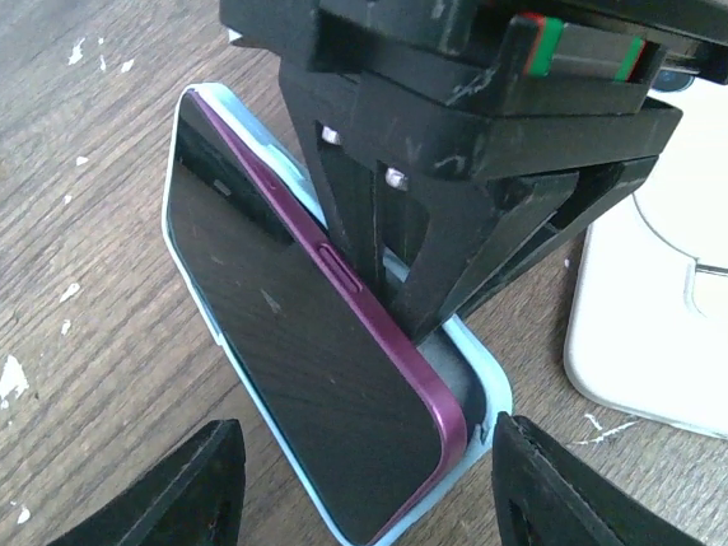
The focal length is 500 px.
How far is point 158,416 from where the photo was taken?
0.19m

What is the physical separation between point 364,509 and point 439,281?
0.07 metres

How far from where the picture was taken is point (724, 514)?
13.3cm

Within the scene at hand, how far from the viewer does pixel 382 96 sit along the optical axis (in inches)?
2.51

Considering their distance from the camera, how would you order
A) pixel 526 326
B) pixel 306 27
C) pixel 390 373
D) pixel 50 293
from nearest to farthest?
1. pixel 306 27
2. pixel 390 373
3. pixel 526 326
4. pixel 50 293

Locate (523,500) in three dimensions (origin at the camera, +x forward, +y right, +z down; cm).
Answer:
(7.0, 2.2, 3.2)

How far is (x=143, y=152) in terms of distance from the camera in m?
0.25

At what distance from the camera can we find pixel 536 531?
62mm

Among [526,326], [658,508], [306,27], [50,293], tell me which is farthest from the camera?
[50,293]

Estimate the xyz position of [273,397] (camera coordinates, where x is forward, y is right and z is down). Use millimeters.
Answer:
(162, -30, 40)

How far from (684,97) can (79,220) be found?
0.852ft

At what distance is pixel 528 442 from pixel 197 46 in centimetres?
26.7

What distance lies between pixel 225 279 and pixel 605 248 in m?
0.12

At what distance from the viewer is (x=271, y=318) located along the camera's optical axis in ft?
0.50

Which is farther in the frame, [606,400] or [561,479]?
[606,400]

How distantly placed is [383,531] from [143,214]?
0.17m

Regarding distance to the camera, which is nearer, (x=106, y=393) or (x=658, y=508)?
(x=658, y=508)

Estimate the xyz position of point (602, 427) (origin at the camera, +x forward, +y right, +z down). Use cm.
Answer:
(14.8, 7.1, 4.6)

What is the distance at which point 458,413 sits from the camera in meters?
0.11

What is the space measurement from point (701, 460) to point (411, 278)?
0.344 ft

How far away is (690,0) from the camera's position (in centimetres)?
7.3

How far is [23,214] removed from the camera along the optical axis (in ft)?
0.82

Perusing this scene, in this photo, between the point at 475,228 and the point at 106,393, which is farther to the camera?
the point at 106,393
